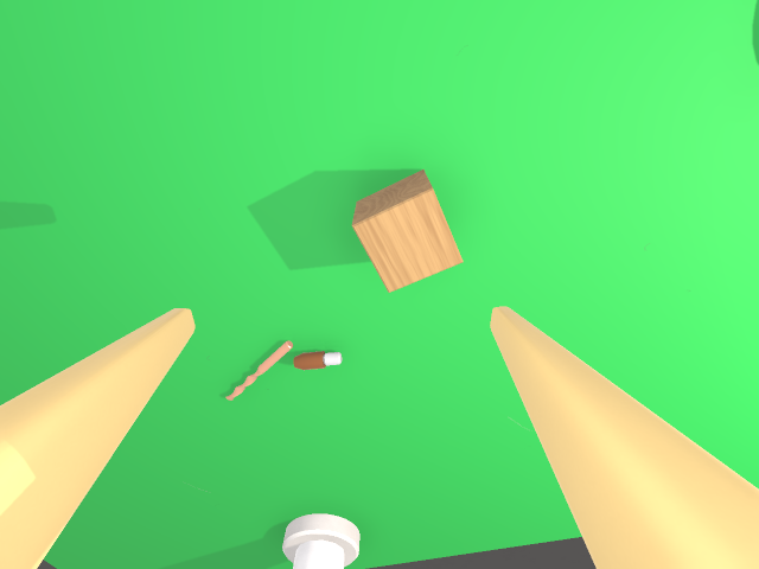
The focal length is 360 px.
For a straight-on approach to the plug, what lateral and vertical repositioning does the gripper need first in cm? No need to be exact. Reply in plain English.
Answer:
Along its own axes, the gripper should go toward the plug by 4cm left and 12cm down.
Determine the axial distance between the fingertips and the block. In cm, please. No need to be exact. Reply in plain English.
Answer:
In the pointing direction, the distance still to close between the jaws and the block is 9cm.
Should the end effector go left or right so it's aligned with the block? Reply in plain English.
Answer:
The side of the gripper that the block is on is the right.
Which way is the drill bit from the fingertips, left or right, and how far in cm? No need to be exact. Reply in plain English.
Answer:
The side-to-side move that centers the gripper on the drill bit is 8cm left.
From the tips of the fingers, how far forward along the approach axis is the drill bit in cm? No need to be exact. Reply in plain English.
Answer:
The approach-axis offset between the TCP and the drill bit is 14cm.
